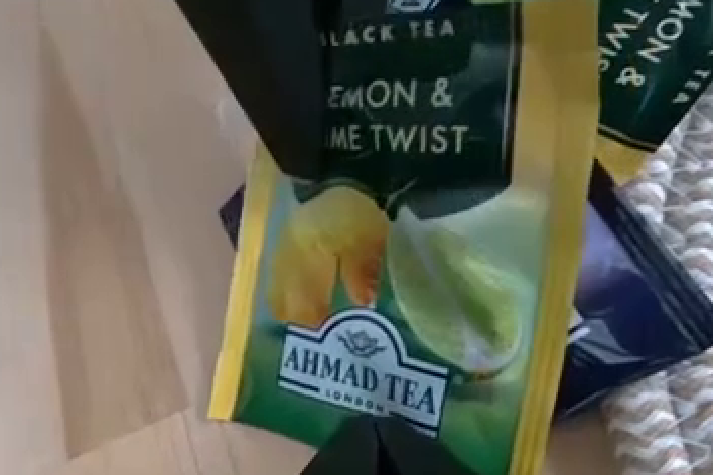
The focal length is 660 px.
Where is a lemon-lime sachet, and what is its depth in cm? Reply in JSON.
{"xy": [399, 300], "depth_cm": 10.7}
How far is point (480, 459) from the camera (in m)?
0.102
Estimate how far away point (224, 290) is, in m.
0.138
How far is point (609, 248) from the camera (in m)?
0.105
